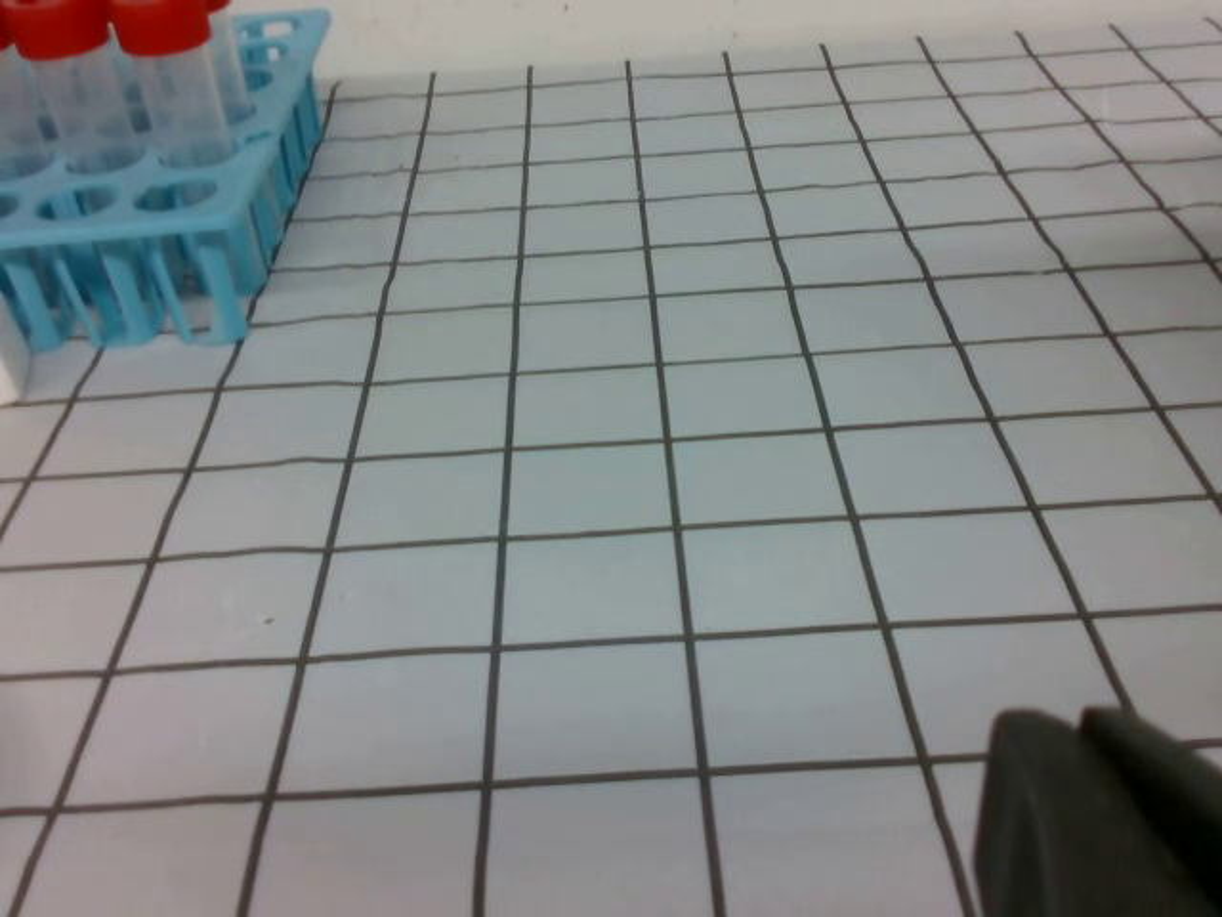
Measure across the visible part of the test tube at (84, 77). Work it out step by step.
Real span: about 2.4 cm
Opposite edges: (38, 90), (114, 70)
Apparent span = sqrt((114 - 38)^2 + (90 - 70)^2) = 79 px
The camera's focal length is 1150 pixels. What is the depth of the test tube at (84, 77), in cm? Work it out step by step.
Distance from the camera = focal length * real span / apparent span = 1150 * 2.4 / 79 = 34.9 cm
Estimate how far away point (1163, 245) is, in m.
0.41
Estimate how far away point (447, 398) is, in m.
0.37
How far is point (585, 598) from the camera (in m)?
0.30
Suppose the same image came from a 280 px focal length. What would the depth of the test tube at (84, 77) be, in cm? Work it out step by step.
Distance from the camera = focal length * real span / apparent span = 280 * 2.4 / 79 = 8.5 cm
